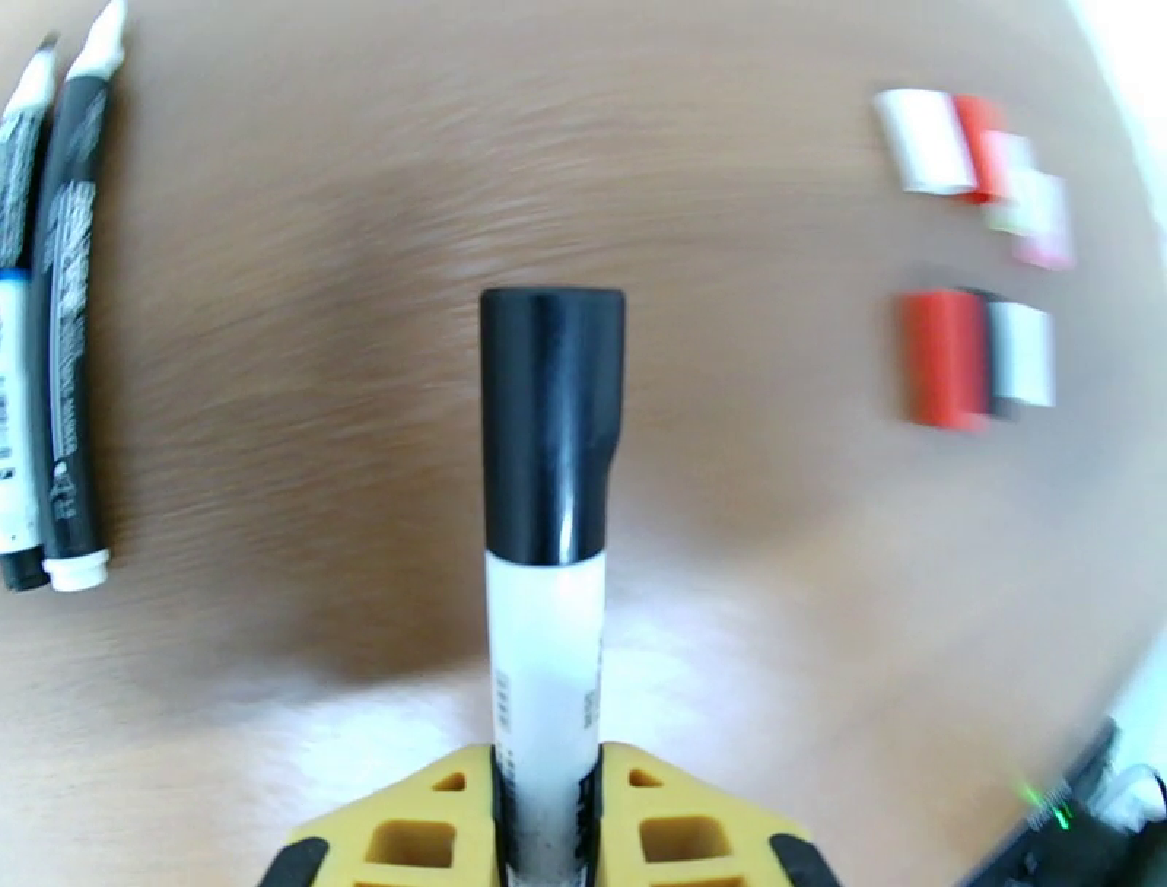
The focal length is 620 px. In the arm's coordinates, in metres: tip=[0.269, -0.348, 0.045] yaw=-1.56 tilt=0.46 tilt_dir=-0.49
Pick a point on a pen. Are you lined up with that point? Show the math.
Pen: at (552, 641)
Where the gripper would land: (570, 764)
Error right in the image ~ -0.007 m
Error up in the image ~ 0.029 m
Image right, in the arm's axes = (cos(yaw), sin(yaw)) = (cos(-1.56), sin(-1.56)) = (0.011, -1.000)
Image up, in the arm's axes = (-sin(yaw), cos(yaw)) = (1.000, 0.011)
Move = error right * image right + error up * image up = -0.007 * (0.011, -1.000) + 0.029 * (1.000, 0.011) = (0.029, 0.007) m
Target = tip + move = (0.269, -0.348) + (0.029, 0.007) = (0.298, -0.341) m
Distance to move = sqrt(0.029**2 + 0.007**2) = 0.030 m
Lined up (within 0.02 m)? 0.030 >= 0.02, so no
